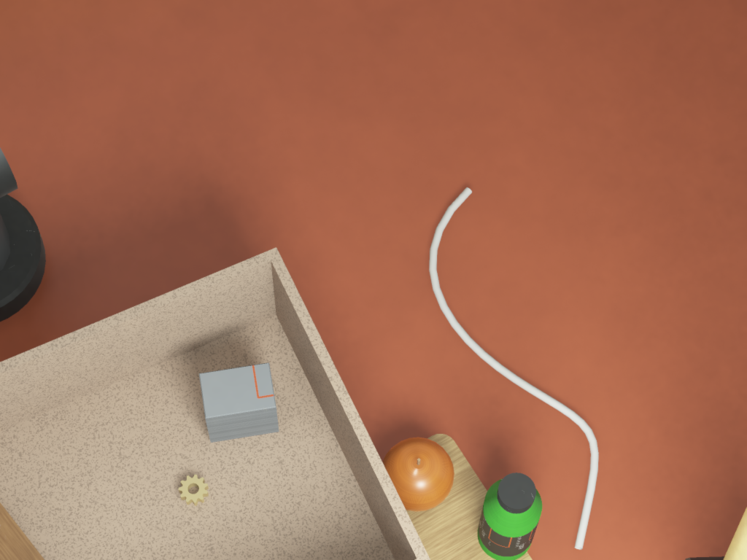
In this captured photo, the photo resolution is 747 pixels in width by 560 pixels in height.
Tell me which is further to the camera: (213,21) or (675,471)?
(213,21)

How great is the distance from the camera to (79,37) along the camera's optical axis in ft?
5.69

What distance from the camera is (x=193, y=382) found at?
62.46 inches

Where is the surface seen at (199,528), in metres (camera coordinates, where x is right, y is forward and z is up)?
(-0.148, 1.533, -0.211)

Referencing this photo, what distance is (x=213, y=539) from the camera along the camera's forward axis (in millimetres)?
1529

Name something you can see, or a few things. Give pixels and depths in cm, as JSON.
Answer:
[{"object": "gear", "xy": [190, 484], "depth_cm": 154.1}]

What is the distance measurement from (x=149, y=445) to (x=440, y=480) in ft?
0.85

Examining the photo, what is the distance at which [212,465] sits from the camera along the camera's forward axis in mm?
1556

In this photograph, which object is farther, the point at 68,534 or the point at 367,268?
the point at 367,268

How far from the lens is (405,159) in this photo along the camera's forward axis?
1.69 m

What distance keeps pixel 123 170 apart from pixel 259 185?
0.13 meters

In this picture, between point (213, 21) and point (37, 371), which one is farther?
point (213, 21)

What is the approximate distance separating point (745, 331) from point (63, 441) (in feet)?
2.01

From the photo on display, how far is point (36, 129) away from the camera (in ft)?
5.56

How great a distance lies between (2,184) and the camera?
144.9 centimetres

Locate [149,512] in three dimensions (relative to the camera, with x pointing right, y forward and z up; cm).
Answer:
(-19.1, 153.8, -19.8)

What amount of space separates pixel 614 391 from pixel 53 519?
0.50 m

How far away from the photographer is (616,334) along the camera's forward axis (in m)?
1.61
